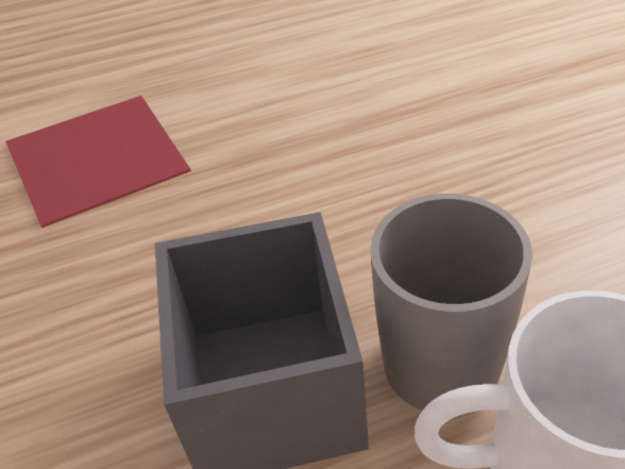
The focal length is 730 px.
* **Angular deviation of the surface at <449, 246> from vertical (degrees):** 2
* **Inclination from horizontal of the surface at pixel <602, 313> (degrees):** 90
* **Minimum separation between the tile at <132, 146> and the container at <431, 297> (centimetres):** 19.4
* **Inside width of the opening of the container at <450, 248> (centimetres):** 6.3
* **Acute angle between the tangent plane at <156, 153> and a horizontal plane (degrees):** 0
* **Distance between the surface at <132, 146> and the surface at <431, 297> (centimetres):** 25.5
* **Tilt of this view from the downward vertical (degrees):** 45
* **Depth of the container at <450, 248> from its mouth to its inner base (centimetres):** 8.6
